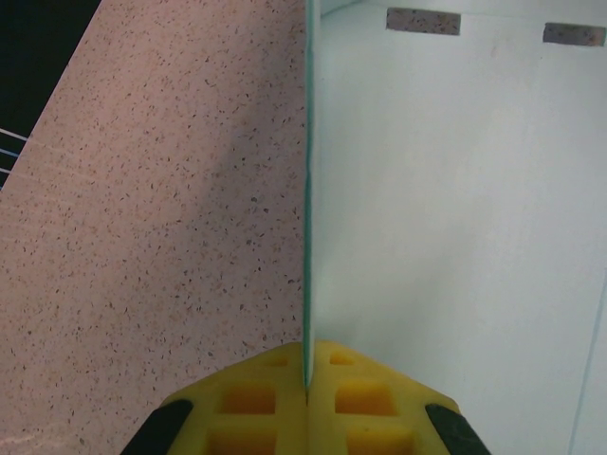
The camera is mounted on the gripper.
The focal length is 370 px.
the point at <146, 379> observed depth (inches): 9.6
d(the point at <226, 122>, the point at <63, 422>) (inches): 9.8
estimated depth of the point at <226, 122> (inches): 10.0
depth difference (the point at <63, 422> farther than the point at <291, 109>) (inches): 1.4
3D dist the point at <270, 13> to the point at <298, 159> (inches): 4.5
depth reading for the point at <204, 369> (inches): 8.9
